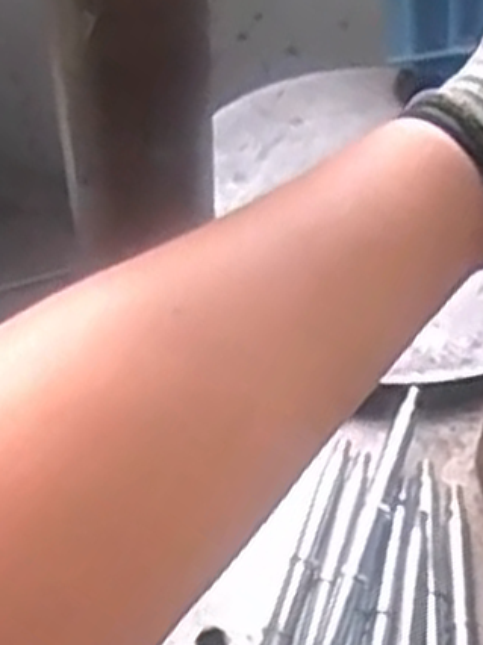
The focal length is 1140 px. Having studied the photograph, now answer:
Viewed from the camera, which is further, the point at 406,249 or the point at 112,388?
the point at 406,249

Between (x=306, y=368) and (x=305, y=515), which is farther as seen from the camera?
(x=305, y=515)

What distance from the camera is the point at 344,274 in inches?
12.02

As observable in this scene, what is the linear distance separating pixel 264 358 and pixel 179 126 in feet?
0.702

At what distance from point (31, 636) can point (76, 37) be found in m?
0.256

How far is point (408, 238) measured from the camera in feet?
1.052

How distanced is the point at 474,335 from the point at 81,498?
1.311 ft

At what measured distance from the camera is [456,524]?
1.818 feet

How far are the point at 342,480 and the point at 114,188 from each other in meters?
0.188

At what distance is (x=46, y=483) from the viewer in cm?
24.0

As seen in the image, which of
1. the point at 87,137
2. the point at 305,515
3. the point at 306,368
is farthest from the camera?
the point at 305,515

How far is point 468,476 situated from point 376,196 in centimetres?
29.5

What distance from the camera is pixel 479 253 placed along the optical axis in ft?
1.173

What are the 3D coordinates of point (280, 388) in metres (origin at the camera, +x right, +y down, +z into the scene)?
(0.010, 0.017, 0.292)

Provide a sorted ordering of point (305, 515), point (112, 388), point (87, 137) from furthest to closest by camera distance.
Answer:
1. point (305, 515)
2. point (87, 137)
3. point (112, 388)

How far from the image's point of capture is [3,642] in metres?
0.230

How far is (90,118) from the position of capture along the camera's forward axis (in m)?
0.453

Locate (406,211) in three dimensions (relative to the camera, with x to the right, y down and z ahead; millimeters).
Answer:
(45, -30, 320)

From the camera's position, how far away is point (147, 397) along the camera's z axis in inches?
10.39

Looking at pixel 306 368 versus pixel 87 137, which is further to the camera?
pixel 87 137

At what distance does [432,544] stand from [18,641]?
1.116 ft

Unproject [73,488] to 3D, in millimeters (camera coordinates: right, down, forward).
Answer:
(-36, 36, 243)

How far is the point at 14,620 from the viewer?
0.230 meters
